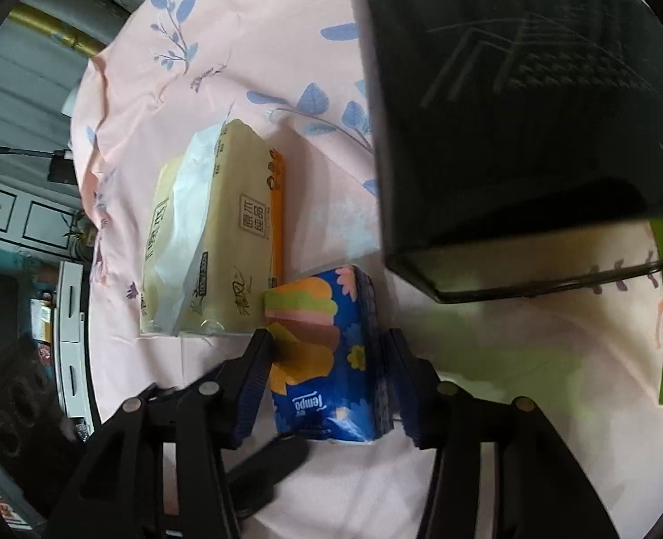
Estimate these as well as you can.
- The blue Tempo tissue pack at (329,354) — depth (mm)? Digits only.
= 101
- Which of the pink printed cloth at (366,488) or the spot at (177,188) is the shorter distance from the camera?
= pink printed cloth at (366,488)
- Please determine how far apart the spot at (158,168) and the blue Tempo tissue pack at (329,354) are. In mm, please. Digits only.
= 324
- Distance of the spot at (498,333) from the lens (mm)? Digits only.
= 94
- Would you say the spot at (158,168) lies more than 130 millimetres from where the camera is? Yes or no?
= yes
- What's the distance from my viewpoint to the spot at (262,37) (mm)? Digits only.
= 238
